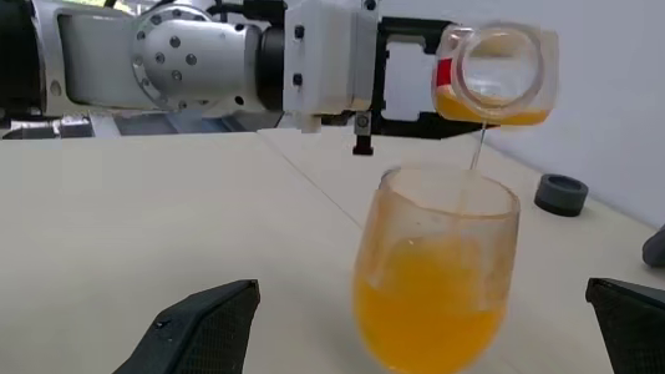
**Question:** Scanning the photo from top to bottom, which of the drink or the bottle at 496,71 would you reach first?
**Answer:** the bottle

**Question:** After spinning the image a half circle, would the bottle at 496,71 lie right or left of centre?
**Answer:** left

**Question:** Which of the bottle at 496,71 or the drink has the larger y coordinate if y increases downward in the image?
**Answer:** the drink

